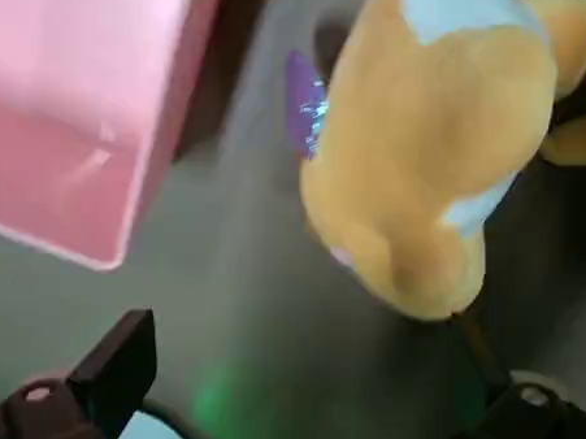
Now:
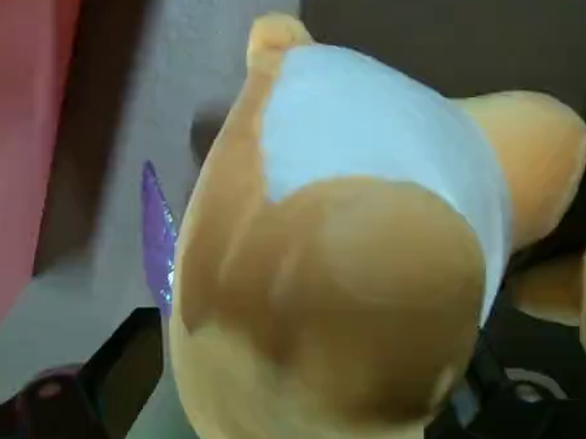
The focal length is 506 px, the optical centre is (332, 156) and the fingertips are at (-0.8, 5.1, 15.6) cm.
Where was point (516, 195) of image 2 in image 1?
[558, 56]
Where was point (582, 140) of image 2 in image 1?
out of view
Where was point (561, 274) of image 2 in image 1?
[579, 128]
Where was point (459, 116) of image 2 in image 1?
[523, 4]
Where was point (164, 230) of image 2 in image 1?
[310, 95]
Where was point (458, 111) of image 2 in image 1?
[521, 1]
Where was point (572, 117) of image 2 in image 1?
out of view
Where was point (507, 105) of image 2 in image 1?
out of view
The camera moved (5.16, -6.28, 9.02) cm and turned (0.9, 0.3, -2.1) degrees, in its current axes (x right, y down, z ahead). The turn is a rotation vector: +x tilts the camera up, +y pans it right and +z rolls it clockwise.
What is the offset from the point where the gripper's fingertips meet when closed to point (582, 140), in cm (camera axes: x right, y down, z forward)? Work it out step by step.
Same point in image 1: out of view, so can't triangulate
Depth by eye ≈ 17.3 cm
Right of the camera = (x - centre x) · depth / focal length = (582 - 332) · 17.3 / 506 = 8.5 cm
Down from the camera = (y - centre y) · depth / focal length = (140 - 156) · 17.3 / 506 = -0.5 cm
From the fingertips = (right, down, depth) - fingertips = (8.5, -0.5, 17.3) - (-0.8, 5.1, 15.6) = (9.3, -5.6, 1.7) cm
Between the fingers? no
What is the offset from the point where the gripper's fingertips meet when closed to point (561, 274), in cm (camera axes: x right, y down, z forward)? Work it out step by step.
Same point in image 1: (579, 128)
Lens distortion: small
With the camera's turn undone = (579, 128) rotated by (-0.9, -0.3, 2.1) degrees = (576, 145)
Disparity in y = 145 - 274 = -129 px
Pixels from centre = 145 - 156 = -11 px
Depth = (focal length · move down - pixels from centre · move ahead) / disparity = (506 · (-6.28) - (-11) · 9.02) / (-129) = (-3177.68 - (-99.22)) / (-129) = -3078.46 / (-129) = 23.9 cm
Right of the camera = (x - centre x) · depth / focal length = (561 - 332) · 23.9 / 506 = 10.8 cm
Down from the camera = (y - centre y) · depth / focal length = (274 - 156) · 23.9 / 506 = 5.6 cm
From the fingertips = (right, down, depth) - fingertips = (10.8, 5.6, 23.9) - (-0.8, 5.1, 15.6) = (11.6, 0.5, 8.3) cm
Between the fingers? no
